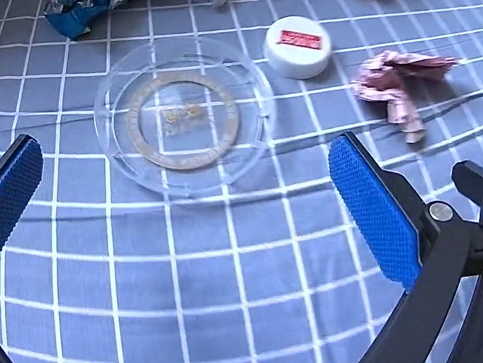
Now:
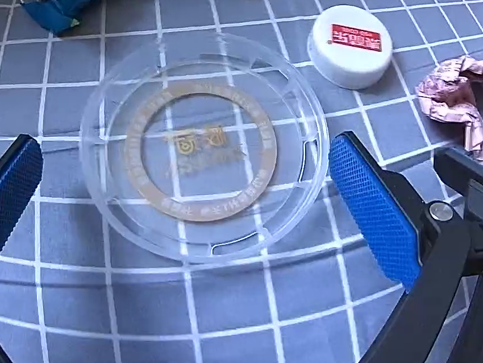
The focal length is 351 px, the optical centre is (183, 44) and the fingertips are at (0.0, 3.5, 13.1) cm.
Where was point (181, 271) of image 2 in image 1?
[162, 205]
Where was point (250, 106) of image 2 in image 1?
[219, 89]
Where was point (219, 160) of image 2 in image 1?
[195, 126]
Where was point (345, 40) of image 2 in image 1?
[291, 41]
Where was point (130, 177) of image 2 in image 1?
[130, 138]
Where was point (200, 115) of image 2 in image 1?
[181, 95]
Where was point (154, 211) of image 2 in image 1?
[146, 162]
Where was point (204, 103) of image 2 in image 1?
[185, 87]
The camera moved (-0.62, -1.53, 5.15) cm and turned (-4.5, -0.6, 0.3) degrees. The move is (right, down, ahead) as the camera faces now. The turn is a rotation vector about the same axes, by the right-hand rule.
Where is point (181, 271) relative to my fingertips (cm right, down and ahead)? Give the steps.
Same point in image 1: (162, 205)
Lens distortion: too large to triangulate
Estimated depth ≈ 10.0 cm
Right of the camera ≈ -0.1 cm
Down from the camera ≈ 7.6 cm
Offset = (right, down, depth) - fingertips = (-0.1, 7.6, 10.0) - (0.0, 3.5, 13.1) = (-0.1, 4.1, -3.1) cm
Would closing now pinch that exact spot? no
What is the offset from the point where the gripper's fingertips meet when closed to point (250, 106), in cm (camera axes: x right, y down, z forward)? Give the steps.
Same point in image 1: (219, 89)
Lens distortion: small
Without the rotation = (219, 89) rotated by (4.5, 0.6, -0.3) degrees = (223, 61)
Disparity in y = 61 - 106 = -45 px
Pixels from centre = 61 - 44 = 17 px
Depth = (focal length · move down - pixels from centre · move ahead) / disparity = (351 · (-1.53) - 17 · 5.15) / (-45) = (-537.03 - 87.55) / (-45) = -624.58 / (-45) = 13.9 cm
Right of the camera = (x - centre x) · depth / focal length = (250 - 183) · 13.9 / 351 = 2.7 cm
Down from the camera = (y - centre y) · depth / focal length = (106 - 44) · 13.9 / 351 = 2.5 cm
Offset = (right, down, depth) - fingertips = (2.7, 2.5, 13.9) - (0.0, 3.5, 13.1) = (2.7, -1.0, 0.8) cm
Would closing now pinch that exact spot? maybe
